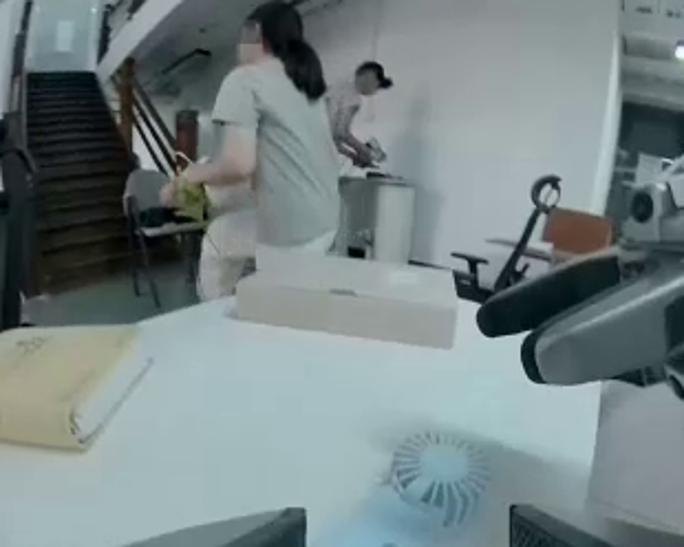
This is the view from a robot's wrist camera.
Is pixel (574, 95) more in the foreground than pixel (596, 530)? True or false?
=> false
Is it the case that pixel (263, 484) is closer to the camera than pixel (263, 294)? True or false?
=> true
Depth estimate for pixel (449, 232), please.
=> 262 cm
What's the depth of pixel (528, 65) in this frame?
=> 203 cm
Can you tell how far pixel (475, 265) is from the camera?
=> 201 cm
